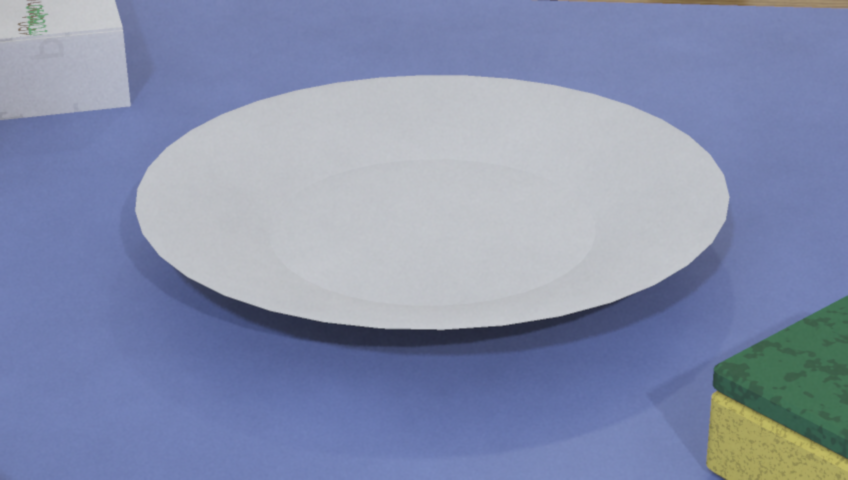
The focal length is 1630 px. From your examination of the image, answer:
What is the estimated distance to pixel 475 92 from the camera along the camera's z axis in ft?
1.691

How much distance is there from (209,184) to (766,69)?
21.7 centimetres

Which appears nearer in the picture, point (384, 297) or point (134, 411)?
point (134, 411)

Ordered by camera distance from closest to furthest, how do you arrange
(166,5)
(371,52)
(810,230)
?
(810,230)
(371,52)
(166,5)

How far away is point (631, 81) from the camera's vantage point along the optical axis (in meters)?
0.564

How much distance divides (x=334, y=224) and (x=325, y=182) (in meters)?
0.028

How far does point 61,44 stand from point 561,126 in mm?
168

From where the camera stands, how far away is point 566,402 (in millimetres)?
383

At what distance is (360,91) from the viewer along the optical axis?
20.28 inches

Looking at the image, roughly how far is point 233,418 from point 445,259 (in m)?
0.087

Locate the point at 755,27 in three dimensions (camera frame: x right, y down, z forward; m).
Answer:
(0.125, -0.080, 0.612)

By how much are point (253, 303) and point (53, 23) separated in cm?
19.3

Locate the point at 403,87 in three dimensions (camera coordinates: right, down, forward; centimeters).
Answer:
(-0.7, -4.9, 51.8)

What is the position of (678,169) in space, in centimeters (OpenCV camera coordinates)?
(7.2, -2.0, 46.3)

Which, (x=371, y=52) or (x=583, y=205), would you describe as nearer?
(x=583, y=205)

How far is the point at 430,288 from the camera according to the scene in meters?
0.425

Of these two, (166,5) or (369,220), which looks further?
(166,5)

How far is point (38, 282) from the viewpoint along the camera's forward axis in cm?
43.9

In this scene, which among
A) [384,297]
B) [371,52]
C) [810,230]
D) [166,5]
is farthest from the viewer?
[166,5]

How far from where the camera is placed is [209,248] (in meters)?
0.427

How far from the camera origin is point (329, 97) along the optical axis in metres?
0.511

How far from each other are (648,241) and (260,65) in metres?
0.203

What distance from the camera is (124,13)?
0.635 metres
